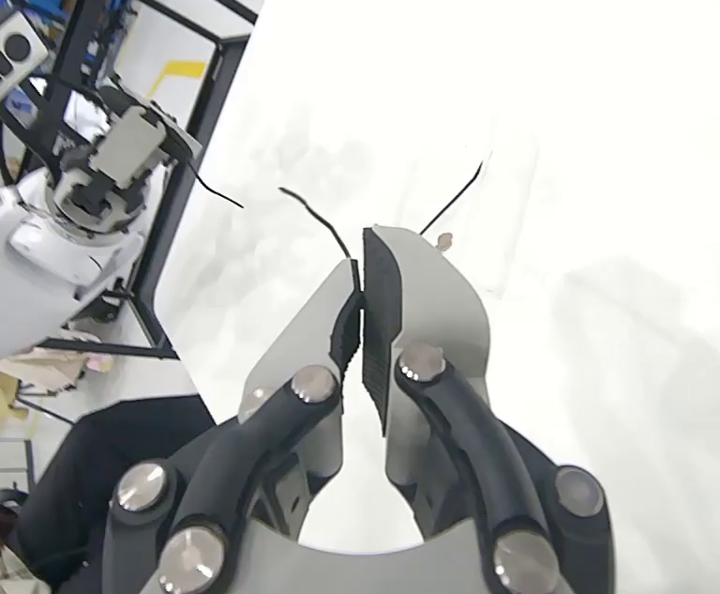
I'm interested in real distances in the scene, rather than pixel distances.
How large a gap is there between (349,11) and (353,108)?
0.11 m

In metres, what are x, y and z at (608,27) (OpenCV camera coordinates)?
(0.133, -0.142, 0.214)

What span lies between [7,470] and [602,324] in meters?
2.67

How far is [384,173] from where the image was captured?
1.063 ft

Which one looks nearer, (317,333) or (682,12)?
(317,333)

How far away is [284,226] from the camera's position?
0.41 meters

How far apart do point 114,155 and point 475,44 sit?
23.3 cm

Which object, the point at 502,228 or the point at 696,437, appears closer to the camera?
the point at 696,437

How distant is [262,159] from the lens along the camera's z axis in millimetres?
453

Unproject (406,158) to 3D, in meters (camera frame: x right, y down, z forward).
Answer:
(0.030, -0.098, 0.311)

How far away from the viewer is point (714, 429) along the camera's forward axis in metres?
0.17

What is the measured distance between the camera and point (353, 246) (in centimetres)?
33.7

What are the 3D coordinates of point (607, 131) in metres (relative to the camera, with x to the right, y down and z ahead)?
(0.124, -0.082, 0.213)

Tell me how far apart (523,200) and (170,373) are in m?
1.65

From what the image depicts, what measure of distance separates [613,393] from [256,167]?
1.253ft

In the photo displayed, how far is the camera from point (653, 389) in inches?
7.54

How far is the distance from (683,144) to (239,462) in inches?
8.65

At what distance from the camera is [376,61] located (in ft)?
1.14

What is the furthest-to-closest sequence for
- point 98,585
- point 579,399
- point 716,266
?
point 98,585, point 579,399, point 716,266

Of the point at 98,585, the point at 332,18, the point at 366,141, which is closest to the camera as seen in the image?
the point at 366,141

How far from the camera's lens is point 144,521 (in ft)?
0.23

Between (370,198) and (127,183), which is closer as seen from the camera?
(127,183)

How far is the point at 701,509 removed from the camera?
6.92 inches
